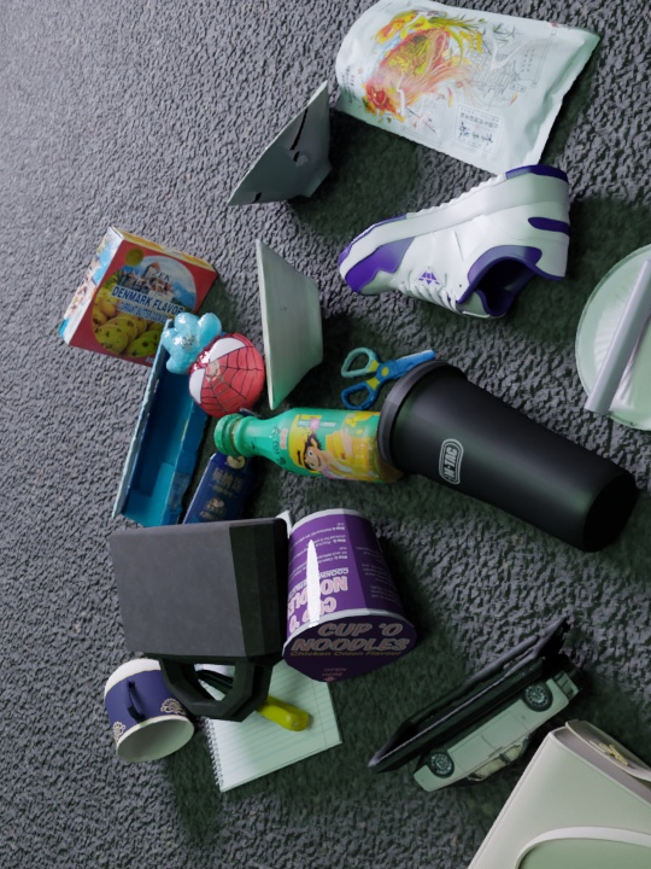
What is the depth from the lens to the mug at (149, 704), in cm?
120.3
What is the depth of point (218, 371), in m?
1.19
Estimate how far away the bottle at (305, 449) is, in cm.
109.7
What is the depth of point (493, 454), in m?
0.88
